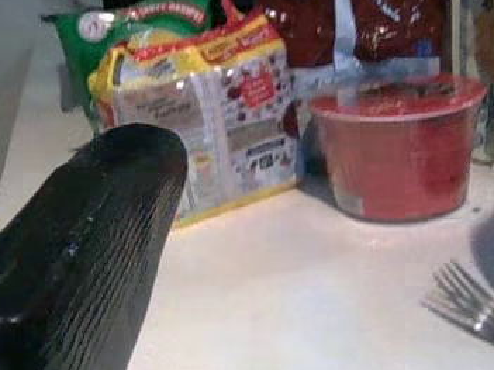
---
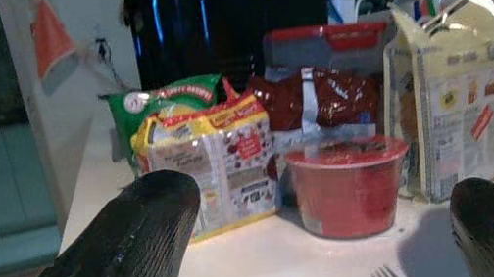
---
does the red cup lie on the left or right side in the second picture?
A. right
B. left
A.

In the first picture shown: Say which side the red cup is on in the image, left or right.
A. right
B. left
A.

